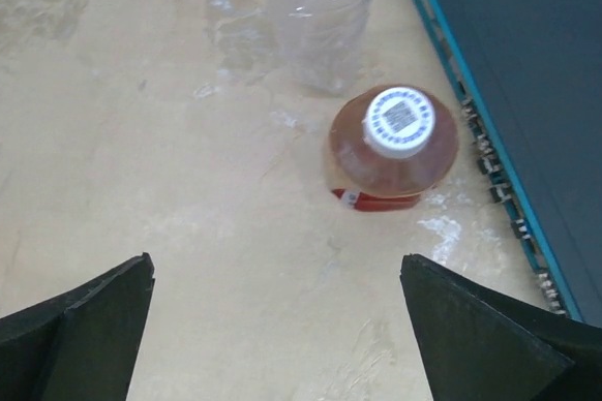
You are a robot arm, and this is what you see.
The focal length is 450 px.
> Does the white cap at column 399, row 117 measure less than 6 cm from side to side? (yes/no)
yes
